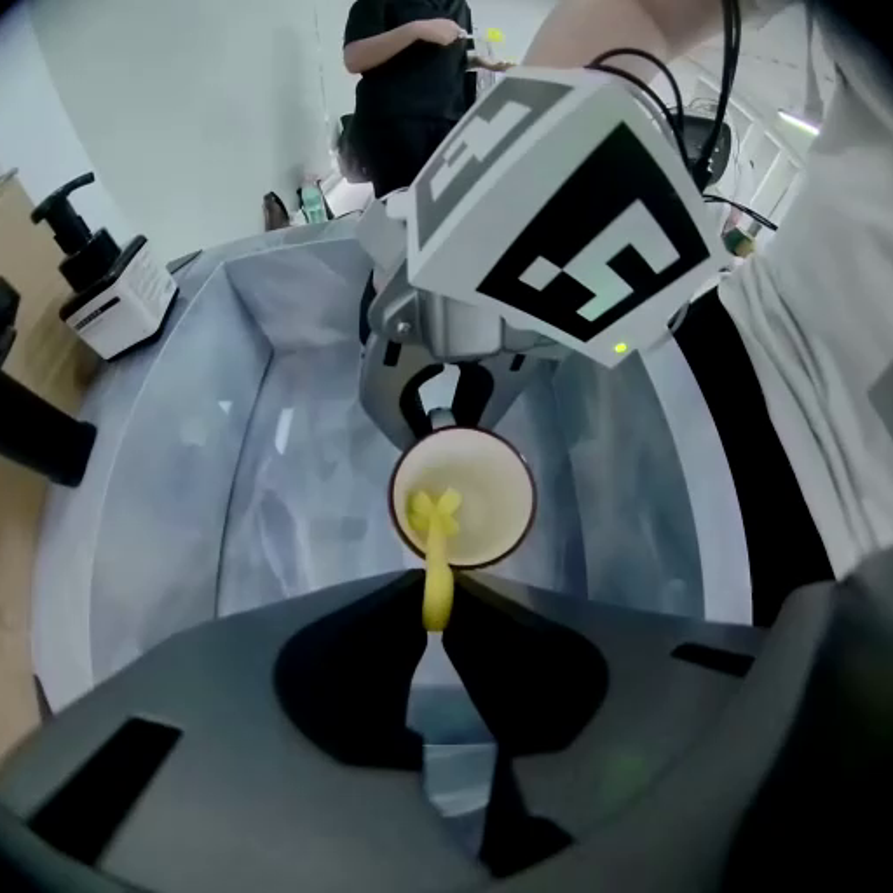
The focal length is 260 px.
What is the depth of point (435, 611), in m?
0.072
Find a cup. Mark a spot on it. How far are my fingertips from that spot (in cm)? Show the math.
Where the fingertips would meet: pixel (446, 564), depth: about 11.0 cm
Cup: pixel (478, 463), depth: about 15.1 cm
Ahead = object depth - fingertip depth = 15.1 - 11.0 = 4.1 cm
Right of the fingertips: about 2.2 cm
Down from the fingertips: about -4.2 cm
Total distance = sqrt(ahead^2 + right^2 + down^2) = sqrt(4.1^2 + 2.2^2 + (-4.2)^2) = 6.3 cm
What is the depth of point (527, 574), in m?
0.199
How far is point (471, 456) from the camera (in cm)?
15.2
